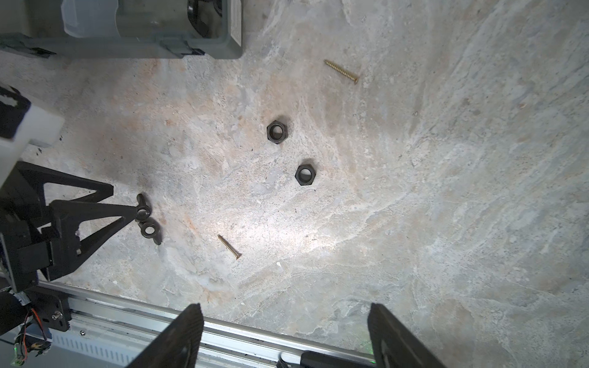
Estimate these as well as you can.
If the thin screw at (232,249) were shoved sideways into the brass screw at (336,67), which side of the thin screw at (232,249) would take the hit, right or left, as the camera sees it?
right

To shift a digital zoom from framing the brass screw at (336,67) to framing the thin screw at (232,249), which horizontal direction must the view pan in the image, right or left?
left

